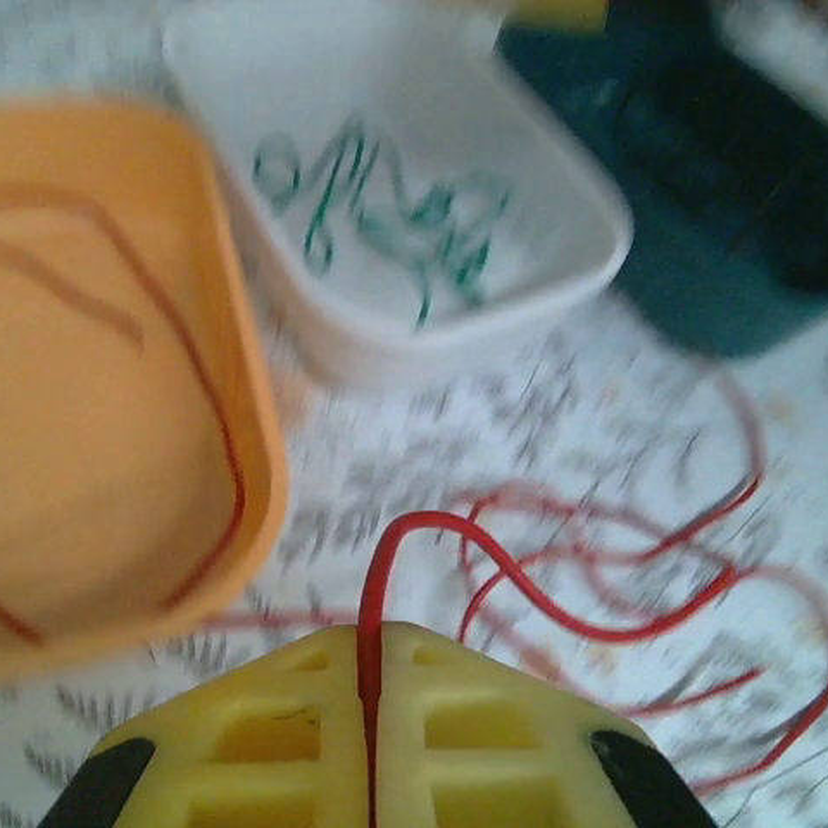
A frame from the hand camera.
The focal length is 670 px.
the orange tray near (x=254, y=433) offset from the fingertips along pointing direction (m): 0.14
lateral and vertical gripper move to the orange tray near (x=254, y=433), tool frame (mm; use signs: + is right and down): -40, 40
